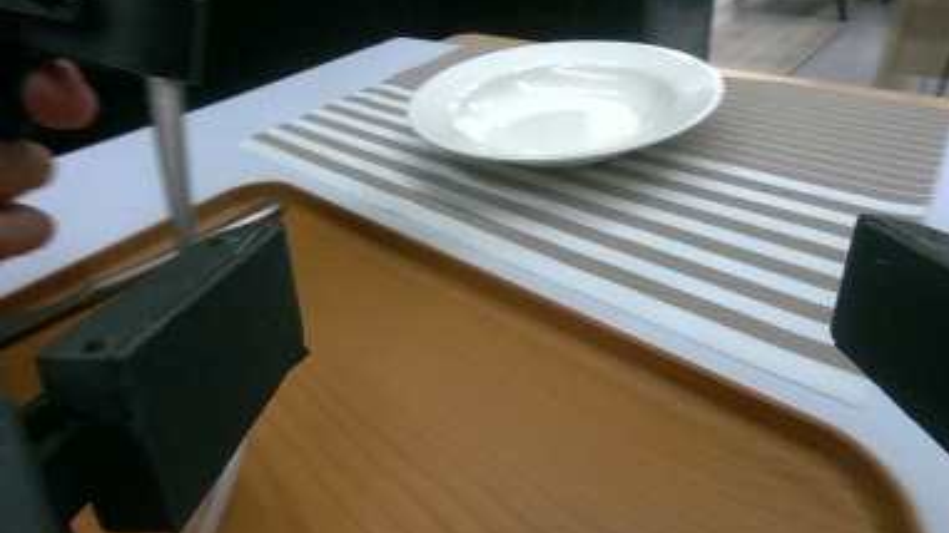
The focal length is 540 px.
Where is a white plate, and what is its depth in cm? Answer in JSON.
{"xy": [569, 103], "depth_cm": 42.1}
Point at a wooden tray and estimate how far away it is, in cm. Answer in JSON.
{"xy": [479, 422], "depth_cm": 19.8}
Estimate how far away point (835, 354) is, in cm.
21.4
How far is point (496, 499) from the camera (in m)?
0.174
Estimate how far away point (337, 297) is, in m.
0.264
